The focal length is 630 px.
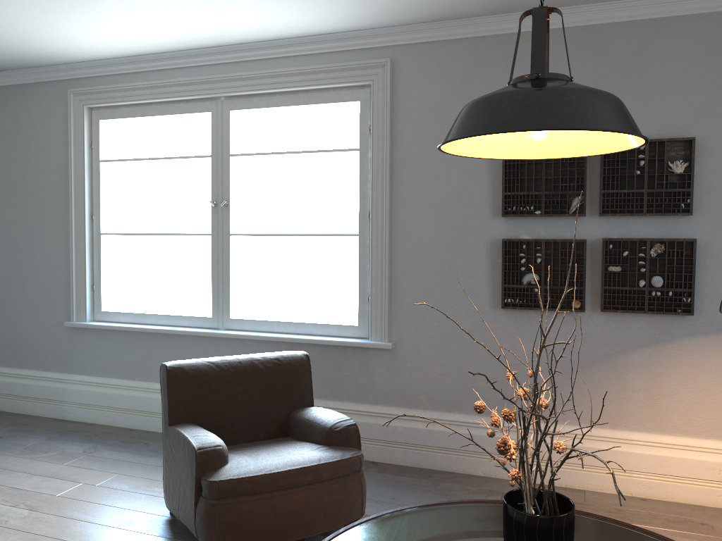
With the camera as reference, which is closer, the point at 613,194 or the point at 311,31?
the point at 613,194

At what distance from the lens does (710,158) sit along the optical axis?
132 inches

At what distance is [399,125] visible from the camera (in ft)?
12.9

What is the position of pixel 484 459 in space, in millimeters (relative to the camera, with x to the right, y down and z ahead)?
(749, 1170, 3784)

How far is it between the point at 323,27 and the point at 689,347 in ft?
9.27

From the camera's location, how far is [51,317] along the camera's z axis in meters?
4.97

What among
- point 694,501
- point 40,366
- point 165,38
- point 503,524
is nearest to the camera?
point 503,524

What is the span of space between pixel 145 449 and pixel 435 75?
10.2 ft

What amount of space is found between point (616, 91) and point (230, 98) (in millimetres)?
2528

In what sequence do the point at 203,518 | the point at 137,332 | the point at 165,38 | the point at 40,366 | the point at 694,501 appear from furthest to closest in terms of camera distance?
the point at 40,366 > the point at 137,332 > the point at 165,38 > the point at 694,501 > the point at 203,518

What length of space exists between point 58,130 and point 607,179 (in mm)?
4017

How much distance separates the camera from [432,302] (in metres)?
3.90

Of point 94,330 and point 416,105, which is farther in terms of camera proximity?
point 94,330

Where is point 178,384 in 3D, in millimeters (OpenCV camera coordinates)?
(-916, 591, 3132)

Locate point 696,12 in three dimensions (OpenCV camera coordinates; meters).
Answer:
(1.79, -1.36, 3.34)

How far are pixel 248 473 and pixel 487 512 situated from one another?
1018 millimetres

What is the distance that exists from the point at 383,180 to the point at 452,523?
235 cm

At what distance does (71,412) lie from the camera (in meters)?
4.88

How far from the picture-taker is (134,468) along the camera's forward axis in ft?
12.7

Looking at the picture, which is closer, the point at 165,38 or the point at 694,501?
the point at 694,501

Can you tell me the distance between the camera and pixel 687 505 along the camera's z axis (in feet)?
11.1

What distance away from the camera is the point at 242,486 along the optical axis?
2.58 meters

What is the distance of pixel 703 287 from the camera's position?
3.38 meters
